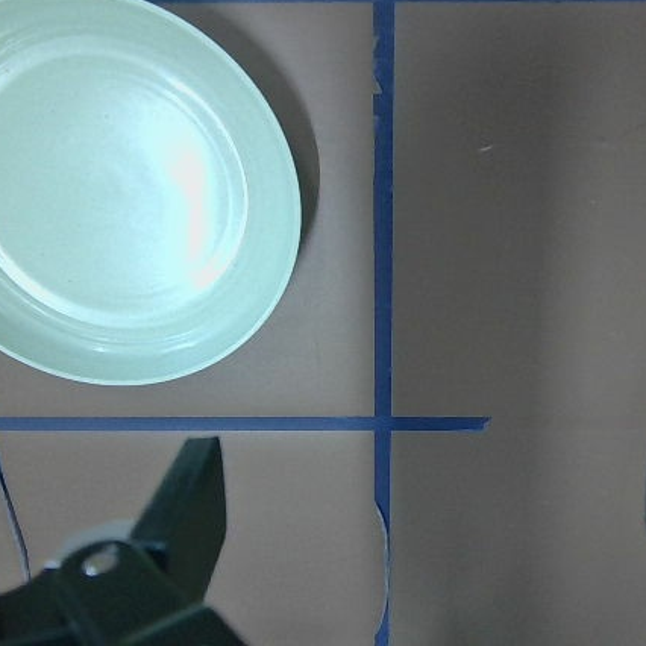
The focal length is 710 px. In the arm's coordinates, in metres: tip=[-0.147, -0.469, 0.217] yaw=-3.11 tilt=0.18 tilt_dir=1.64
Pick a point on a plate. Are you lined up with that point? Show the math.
Plate: pixel (93, 190)
Going straight down, the gripper lands at: (411, 194)
Error right in the image ≈ -0.160 m
Error up in the image ≈ 0.008 m
Image right, in the arm's axes = (cos(yaw), sin(yaw)) = (cos(-3.11), sin(-3.11)) = (-1.000, -0.032)
Image up, in the arm's axes = (-sin(yaw), cos(yaw)) = (0.032, -1.000)
Move = error right * image right + error up * image up = -0.160 * (-1.000, -0.032) + 0.008 * (0.032, -1.000) = (0.160, -0.003) m
New position = tip + move = (-0.147, -0.469) + (0.160, -0.003) = (0.013, -0.472) m
Distance to move = sqrt(0.160^2 + (-0.003)^2) = 0.160 m
Lined up (within 0.02 m)? 0.160 >= 0.02, so no
